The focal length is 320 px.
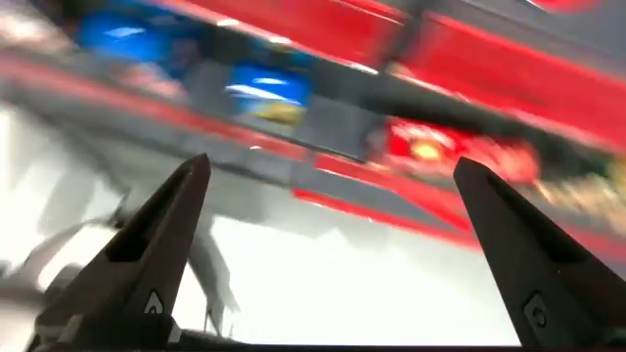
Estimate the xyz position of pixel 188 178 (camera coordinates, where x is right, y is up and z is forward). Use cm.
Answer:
(-3.9, -0.1, 10.0)

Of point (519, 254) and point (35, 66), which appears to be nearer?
point (519, 254)

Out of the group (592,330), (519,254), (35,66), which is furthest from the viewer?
(35,66)

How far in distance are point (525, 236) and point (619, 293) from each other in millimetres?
20

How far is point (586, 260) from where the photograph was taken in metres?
0.077

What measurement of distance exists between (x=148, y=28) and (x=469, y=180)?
23.4 cm

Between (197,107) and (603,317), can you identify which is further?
(197,107)

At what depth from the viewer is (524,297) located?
0.082m

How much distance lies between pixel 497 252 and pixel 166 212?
0.318 ft

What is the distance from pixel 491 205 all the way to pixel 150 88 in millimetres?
223

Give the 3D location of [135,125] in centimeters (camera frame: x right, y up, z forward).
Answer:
(-12.2, 3.4, 22.1)

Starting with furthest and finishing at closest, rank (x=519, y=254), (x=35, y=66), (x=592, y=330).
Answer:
1. (x=35, y=66)
2. (x=519, y=254)
3. (x=592, y=330)

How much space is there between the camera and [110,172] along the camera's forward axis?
230 millimetres

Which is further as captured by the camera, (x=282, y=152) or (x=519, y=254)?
(x=282, y=152)

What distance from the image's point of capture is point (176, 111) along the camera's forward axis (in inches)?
8.99

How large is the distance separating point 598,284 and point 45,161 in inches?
11.54

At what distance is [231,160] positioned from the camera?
0.238 m

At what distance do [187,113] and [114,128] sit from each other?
0.049 m

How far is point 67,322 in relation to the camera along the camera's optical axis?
0.194 ft

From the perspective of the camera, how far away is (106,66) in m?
0.219

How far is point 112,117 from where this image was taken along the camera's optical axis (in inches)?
8.58

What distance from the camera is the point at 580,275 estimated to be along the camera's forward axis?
71 mm

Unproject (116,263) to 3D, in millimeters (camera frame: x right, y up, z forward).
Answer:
(-45, -20, 73)
